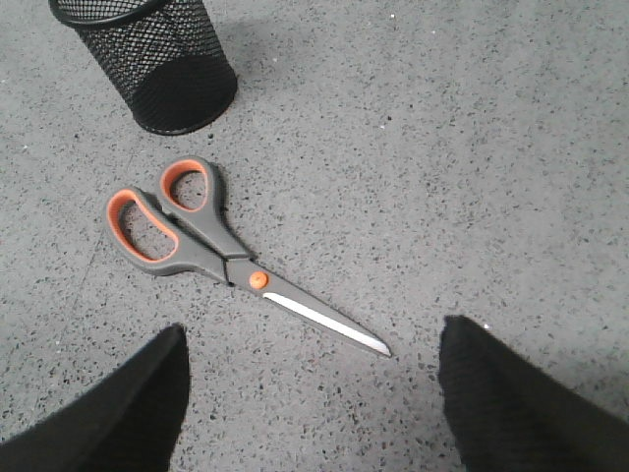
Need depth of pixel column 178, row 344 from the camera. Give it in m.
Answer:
Pixel column 178, row 344 sits about 0.102 m away.
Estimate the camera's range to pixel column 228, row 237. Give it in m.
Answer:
It's roughly 0.284 m from the lens.
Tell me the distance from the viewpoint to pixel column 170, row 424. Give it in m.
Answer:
Around 0.097 m.
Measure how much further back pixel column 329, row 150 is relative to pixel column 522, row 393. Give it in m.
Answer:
About 0.238 m.
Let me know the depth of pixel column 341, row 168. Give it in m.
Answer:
Its depth is about 0.308 m.
